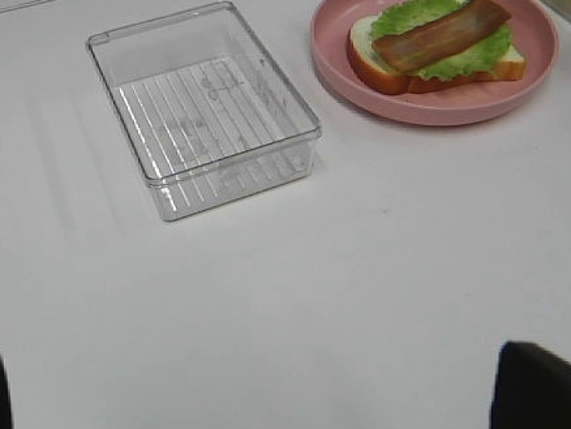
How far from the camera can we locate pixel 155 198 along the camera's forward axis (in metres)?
0.451

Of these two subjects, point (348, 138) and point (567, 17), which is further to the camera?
point (567, 17)

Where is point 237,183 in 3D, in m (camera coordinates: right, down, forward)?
(-0.035, -0.023, 0.469)

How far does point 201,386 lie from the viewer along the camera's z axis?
0.381 metres

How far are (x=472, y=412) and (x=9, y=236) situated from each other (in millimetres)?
331

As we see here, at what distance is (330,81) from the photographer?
55.3cm

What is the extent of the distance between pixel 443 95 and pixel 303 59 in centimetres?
13.2

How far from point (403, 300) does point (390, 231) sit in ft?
0.191

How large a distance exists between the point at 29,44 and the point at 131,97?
5.33 inches

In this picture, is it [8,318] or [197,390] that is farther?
[8,318]

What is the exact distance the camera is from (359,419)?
36.9cm

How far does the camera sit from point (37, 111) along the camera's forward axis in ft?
1.798

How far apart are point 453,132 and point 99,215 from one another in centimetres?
28.7

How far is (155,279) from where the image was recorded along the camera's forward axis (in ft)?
1.418

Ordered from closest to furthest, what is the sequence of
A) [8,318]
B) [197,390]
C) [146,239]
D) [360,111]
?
[197,390] < [8,318] < [146,239] < [360,111]

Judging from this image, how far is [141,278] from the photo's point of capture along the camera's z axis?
43.2cm

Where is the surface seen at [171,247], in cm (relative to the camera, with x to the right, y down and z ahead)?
(-8.1, 2.3, 45.1)

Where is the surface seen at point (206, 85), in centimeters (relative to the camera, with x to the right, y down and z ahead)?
(-7.0, -11.5, 57.1)

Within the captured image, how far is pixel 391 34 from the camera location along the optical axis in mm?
568

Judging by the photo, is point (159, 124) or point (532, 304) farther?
point (159, 124)

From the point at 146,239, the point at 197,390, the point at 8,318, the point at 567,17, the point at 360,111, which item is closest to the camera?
the point at 197,390

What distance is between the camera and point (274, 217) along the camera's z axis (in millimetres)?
470

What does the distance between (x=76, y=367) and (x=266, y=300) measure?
126mm
